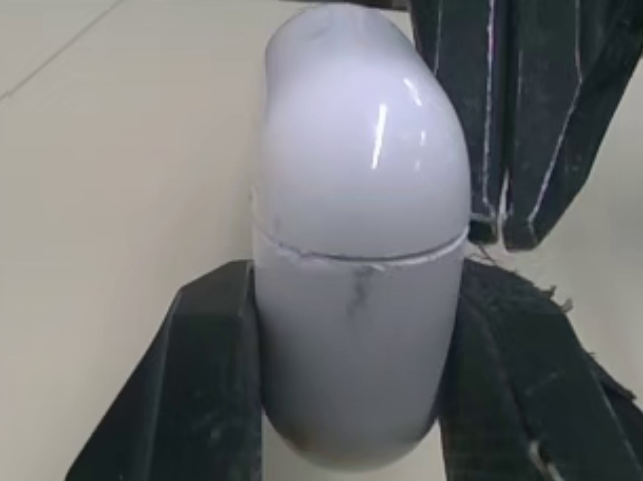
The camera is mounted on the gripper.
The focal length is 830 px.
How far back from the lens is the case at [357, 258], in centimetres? 7.2 cm
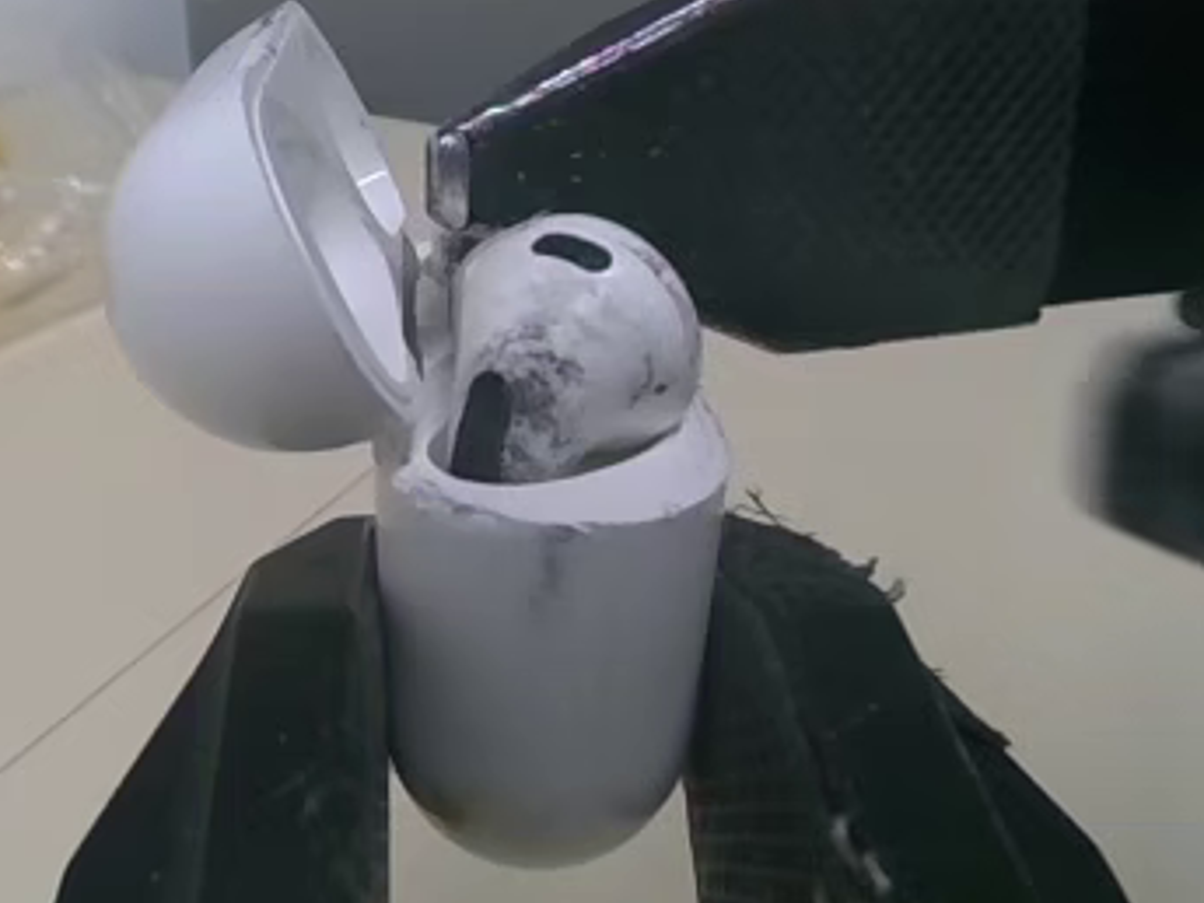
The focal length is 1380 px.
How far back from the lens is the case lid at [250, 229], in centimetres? 7.0 cm
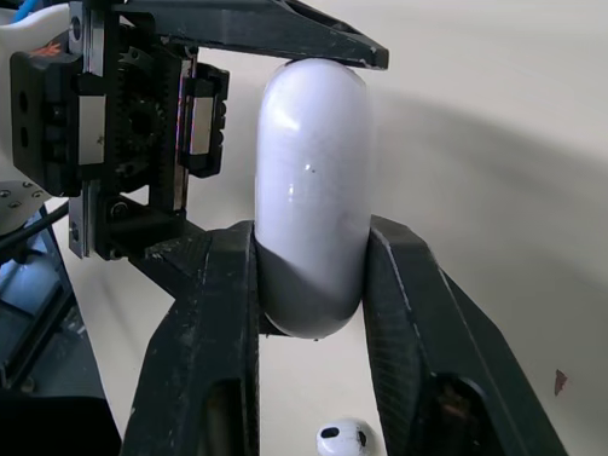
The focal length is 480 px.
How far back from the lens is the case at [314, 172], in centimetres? 7.7 cm
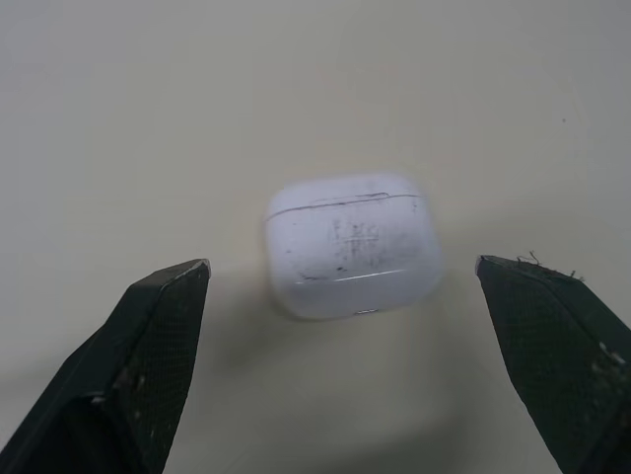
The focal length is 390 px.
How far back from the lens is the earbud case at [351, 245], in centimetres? 10.0 cm
